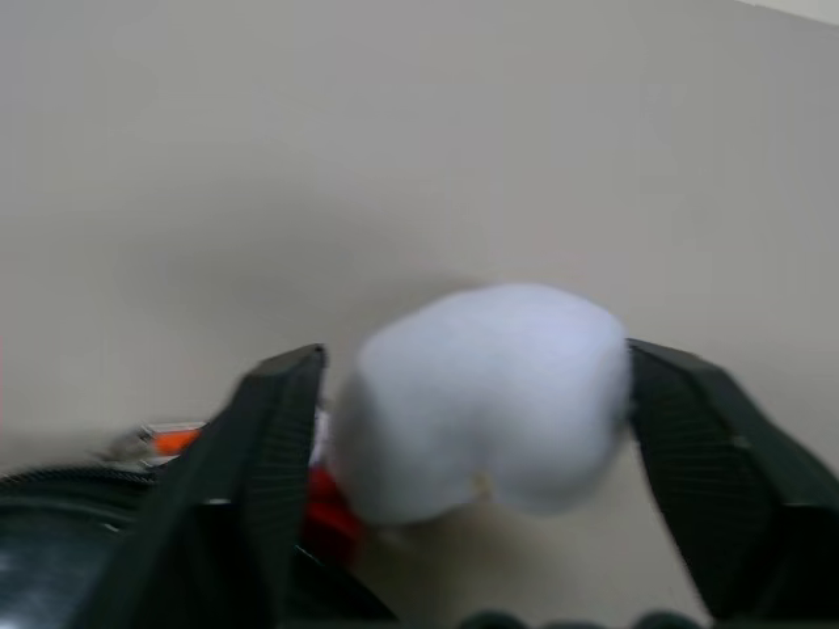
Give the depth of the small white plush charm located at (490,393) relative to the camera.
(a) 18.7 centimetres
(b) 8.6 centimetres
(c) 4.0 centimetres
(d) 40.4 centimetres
(b)

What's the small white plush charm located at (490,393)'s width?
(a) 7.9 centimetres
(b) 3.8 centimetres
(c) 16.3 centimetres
(b)

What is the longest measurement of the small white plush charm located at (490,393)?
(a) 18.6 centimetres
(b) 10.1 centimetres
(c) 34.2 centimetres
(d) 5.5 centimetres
(d)

